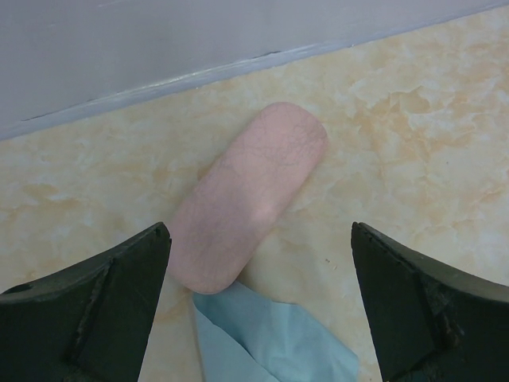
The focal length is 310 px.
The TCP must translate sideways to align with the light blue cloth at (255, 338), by 0.3 cm to the left.
